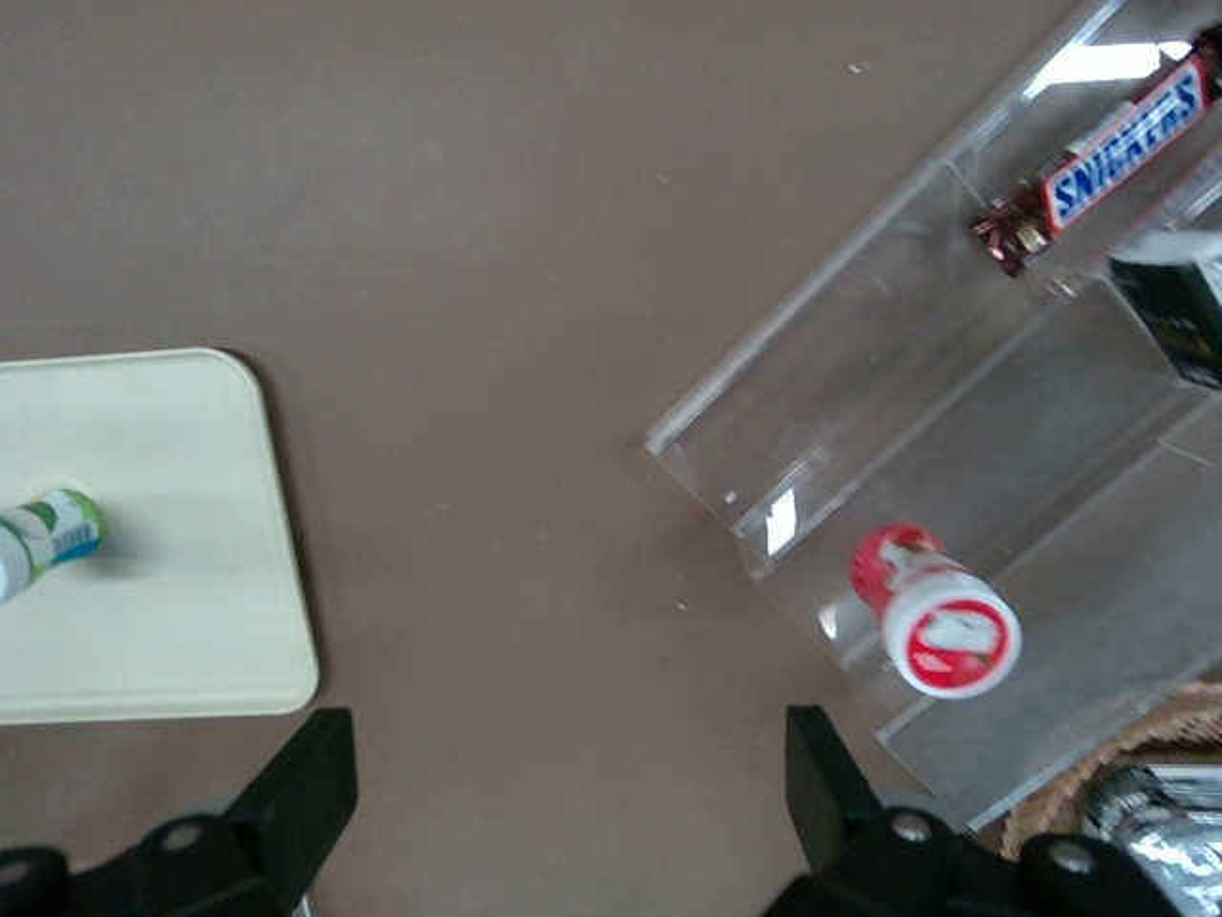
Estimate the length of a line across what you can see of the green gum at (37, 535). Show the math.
Physical size ≈ 4.2 cm
Endpoints: (21, 507), (55, 565)
Size in the image = √((55 − 21)² + (565 − 507)²) = 67 px
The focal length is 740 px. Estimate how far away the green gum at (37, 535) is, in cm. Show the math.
Distance from the camera = focal length × physical size ÷ size in the image = 740 × 4.2 ÷ 67 = 46.4 cm
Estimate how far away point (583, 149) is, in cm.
43.2
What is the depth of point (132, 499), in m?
0.502
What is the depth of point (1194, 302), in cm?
30.6
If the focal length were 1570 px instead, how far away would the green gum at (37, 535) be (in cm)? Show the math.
Distance from the camera = focal length × physical size ÷ size in the image = 1570 × 4.2 ÷ 67 = 98.4 cm
